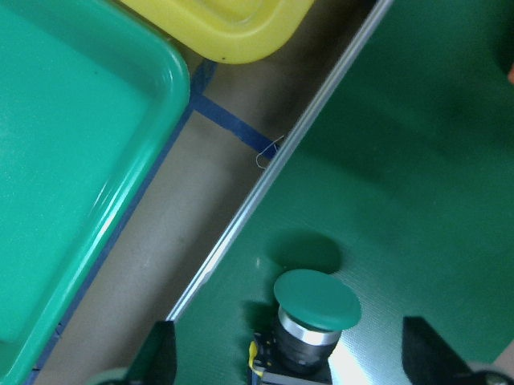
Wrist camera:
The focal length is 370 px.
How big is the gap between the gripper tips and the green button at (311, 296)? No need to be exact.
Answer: roughly 0.02m
